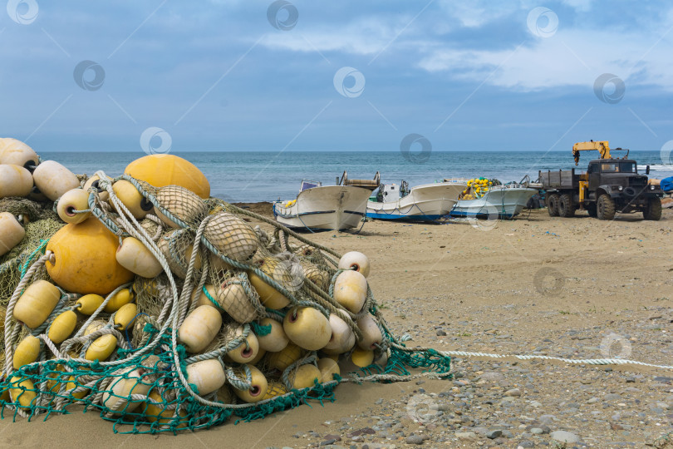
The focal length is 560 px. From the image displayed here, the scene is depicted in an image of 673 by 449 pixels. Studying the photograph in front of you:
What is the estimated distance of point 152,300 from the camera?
13.0ft

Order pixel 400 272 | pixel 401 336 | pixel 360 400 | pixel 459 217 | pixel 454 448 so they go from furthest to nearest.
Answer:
pixel 459 217 > pixel 400 272 > pixel 401 336 > pixel 360 400 > pixel 454 448

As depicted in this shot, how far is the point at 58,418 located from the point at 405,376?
251 centimetres

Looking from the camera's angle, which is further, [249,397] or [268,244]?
[268,244]

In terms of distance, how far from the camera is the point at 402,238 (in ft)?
56.0

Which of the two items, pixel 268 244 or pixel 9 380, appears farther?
pixel 268 244

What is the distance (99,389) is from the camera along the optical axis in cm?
355

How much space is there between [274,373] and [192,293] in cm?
84

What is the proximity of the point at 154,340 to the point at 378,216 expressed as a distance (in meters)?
19.5

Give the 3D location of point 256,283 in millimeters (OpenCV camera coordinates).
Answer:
(-550, 402, 3816)

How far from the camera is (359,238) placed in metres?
17.1

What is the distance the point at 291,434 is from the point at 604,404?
2239mm

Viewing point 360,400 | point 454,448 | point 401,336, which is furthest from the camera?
point 401,336

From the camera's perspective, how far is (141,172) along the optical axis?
15.2 ft

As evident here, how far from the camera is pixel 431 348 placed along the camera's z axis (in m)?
5.28

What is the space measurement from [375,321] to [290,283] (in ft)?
3.99

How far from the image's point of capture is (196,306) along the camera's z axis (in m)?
3.84

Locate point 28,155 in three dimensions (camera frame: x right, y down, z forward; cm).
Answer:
(-276, -62, 500)

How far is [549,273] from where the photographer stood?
10367mm

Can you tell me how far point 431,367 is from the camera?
4.88 m

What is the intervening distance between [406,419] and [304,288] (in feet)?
3.82

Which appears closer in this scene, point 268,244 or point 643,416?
point 643,416

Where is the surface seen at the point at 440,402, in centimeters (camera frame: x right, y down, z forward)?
(75, 129, 403)
